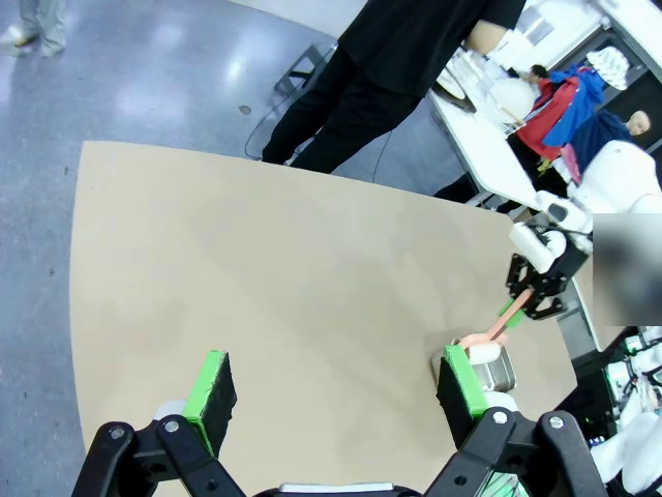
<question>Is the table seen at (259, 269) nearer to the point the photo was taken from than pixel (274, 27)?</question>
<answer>Yes</answer>
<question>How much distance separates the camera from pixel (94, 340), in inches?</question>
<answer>13.1 in</answer>
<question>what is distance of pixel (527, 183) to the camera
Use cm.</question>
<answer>154.1 cm</answer>
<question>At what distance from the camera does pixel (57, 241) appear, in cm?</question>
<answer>104.0 cm</answer>
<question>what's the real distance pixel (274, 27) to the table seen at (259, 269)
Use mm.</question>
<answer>2846 mm</answer>
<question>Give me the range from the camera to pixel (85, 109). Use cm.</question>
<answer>132.3 cm</answer>
